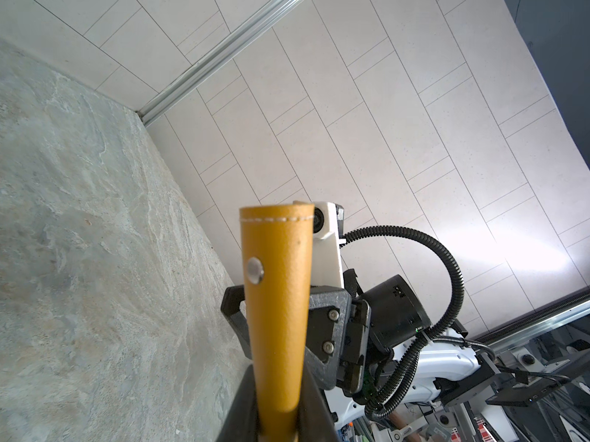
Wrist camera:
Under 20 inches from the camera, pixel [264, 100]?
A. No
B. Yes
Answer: A
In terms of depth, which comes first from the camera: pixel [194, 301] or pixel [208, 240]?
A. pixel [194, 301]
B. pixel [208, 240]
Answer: A
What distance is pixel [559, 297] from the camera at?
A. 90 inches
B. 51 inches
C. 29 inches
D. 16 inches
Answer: C
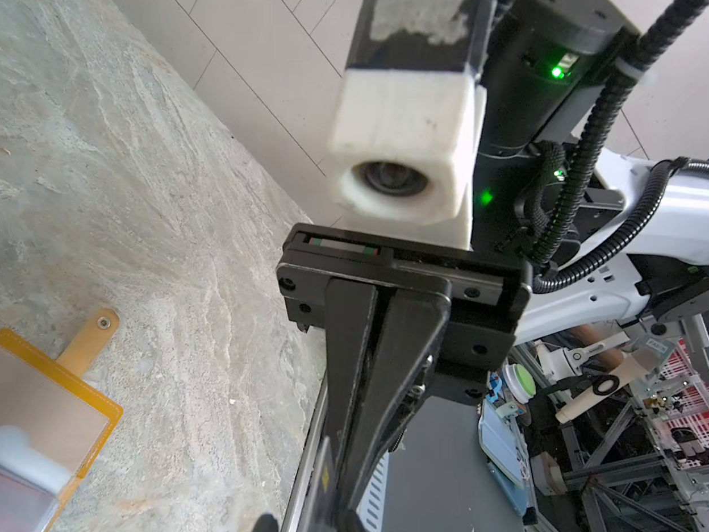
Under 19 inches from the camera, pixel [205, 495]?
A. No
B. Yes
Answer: B
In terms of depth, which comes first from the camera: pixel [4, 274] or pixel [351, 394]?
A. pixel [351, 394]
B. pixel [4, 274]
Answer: A
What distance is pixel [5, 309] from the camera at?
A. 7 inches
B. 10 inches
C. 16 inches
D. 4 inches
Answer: B
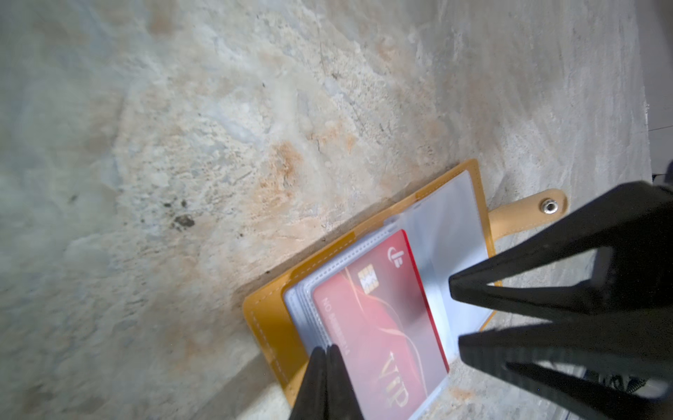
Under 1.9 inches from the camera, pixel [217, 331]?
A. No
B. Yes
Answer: A
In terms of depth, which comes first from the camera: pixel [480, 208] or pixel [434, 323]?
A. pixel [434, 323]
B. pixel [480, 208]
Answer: A
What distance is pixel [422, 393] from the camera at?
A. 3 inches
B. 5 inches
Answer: B
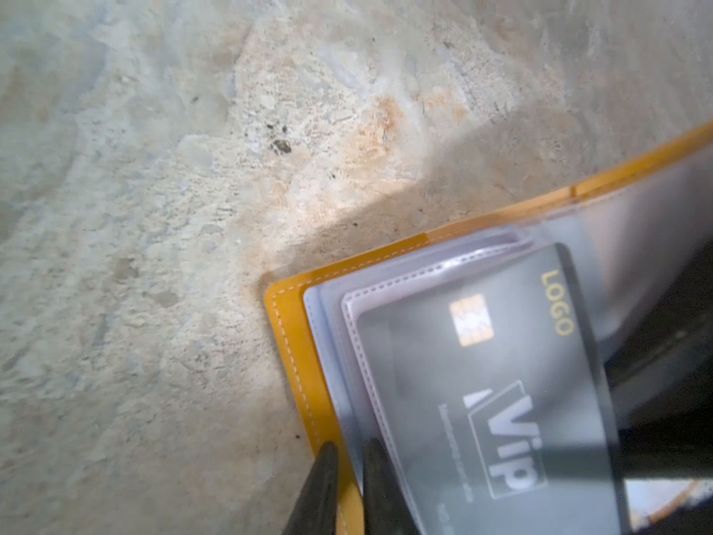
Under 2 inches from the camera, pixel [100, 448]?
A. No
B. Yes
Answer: A
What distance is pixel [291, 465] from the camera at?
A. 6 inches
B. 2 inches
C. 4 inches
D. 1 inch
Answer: C
